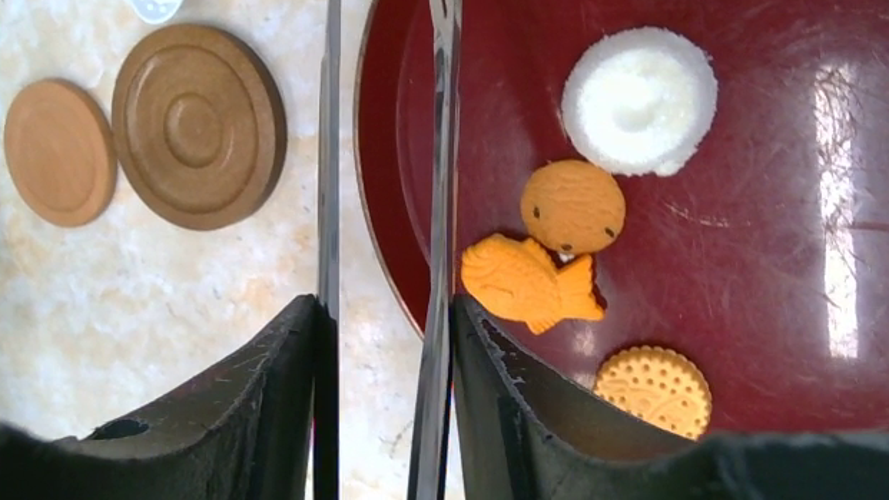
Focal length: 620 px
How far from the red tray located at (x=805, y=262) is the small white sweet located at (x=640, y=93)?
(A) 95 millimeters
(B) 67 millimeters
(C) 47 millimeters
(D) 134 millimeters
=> (A)
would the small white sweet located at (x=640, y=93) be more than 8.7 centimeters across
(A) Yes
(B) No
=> (B)
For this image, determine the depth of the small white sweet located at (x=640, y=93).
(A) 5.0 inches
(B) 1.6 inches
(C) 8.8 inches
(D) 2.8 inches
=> (C)
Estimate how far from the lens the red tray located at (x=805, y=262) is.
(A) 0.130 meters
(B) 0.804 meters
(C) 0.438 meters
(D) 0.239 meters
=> (D)
